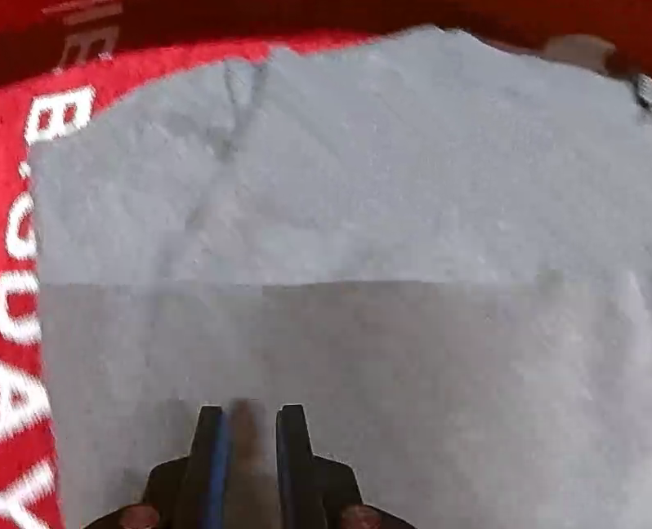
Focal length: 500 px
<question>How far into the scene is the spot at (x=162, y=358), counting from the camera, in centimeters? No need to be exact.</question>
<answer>The depth is 16 centimeters.</answer>
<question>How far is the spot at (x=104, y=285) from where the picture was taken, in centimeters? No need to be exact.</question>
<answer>16 centimeters from the camera.</answer>
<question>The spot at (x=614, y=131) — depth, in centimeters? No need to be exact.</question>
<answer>About 23 centimeters.</answer>
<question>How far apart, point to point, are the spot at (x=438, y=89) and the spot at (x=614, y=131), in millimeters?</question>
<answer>105 millimeters</answer>
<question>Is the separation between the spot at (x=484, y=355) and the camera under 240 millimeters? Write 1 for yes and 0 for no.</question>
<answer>1</answer>
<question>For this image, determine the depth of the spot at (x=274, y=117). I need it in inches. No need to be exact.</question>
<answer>Approximately 8 inches.</answer>
